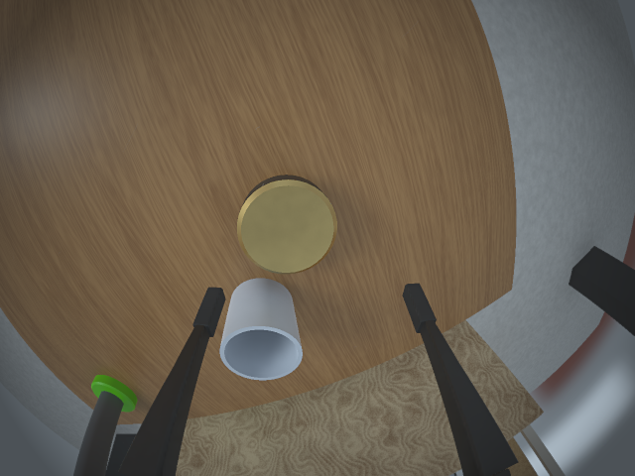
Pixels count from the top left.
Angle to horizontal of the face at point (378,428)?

90°

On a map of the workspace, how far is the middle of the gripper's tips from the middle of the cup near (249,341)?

10 cm

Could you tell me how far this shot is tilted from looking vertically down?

25°

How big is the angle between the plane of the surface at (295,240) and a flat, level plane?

0°

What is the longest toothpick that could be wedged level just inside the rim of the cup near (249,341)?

7 cm

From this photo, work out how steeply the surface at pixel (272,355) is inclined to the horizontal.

89°

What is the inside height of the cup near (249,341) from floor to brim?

7 cm

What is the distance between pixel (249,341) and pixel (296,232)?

14 cm

